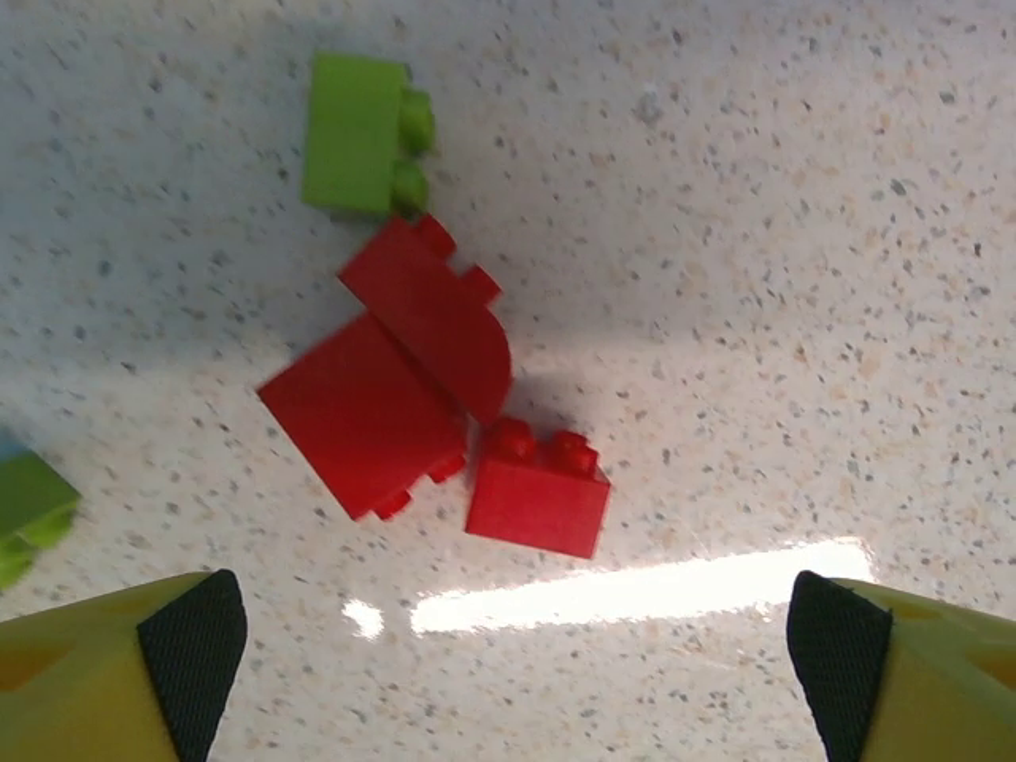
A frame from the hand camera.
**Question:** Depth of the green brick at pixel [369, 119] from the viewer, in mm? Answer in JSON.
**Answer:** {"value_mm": 131}

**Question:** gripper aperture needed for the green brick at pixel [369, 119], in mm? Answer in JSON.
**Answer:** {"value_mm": 29}

